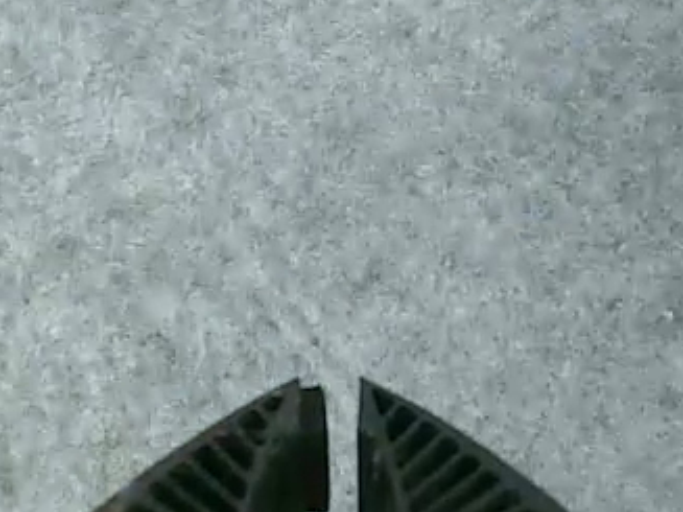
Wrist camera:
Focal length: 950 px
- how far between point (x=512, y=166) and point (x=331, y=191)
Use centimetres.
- 5.2 centimetres
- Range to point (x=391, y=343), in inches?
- 10.2 inches
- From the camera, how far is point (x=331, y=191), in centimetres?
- 27.0 centimetres
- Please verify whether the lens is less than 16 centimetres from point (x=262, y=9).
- no
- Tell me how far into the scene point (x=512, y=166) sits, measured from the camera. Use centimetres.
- 25.1 centimetres
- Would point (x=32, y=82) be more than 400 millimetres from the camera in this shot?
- no
